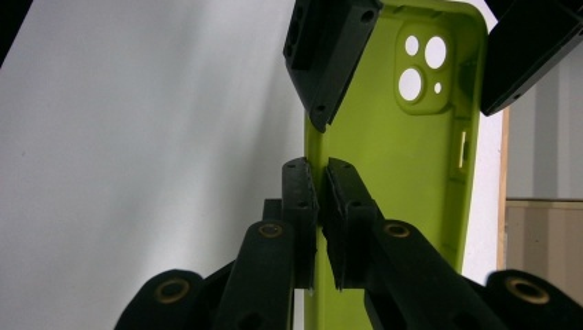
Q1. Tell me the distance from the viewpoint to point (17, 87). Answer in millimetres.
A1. Roughly 113 millimetres from the viewpoint.

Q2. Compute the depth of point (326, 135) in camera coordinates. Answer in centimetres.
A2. Roughly 8.6 centimetres.

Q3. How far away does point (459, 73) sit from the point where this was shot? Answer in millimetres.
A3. The camera is 112 millimetres from point (459, 73).

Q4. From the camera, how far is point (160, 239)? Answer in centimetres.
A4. Depth: 14.1 centimetres.

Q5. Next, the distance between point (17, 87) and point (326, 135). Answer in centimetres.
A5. They're about 11.9 centimetres apart.

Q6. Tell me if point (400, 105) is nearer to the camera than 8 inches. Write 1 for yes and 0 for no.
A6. 1

